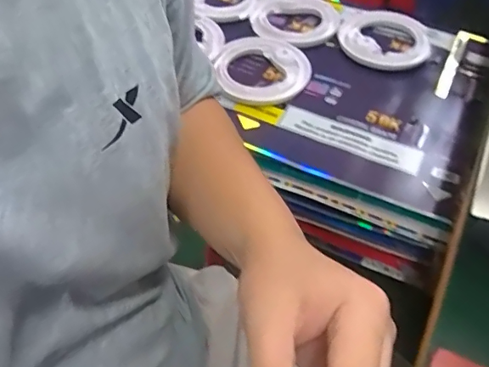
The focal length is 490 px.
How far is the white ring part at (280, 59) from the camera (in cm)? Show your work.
Endpoints: (214, 70), (311, 70)
Real size ≈ 13.3 cm
Apparent size = 311 − 214 = 97 px
Depth = focal length × real size ÷ apparent size = 490 × 13.3 ÷ 97 = 67.2 cm
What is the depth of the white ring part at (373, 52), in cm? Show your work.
Endpoints: (336, 34), (431, 46)
Real size ≈ 14.0 cm
Apparent size = √((431 − 336)² + (46 − 34)²) = 96 px
Depth = focal length × real size ÷ apparent size = 490 × 14.0 ÷ 96 = 71.5 cm
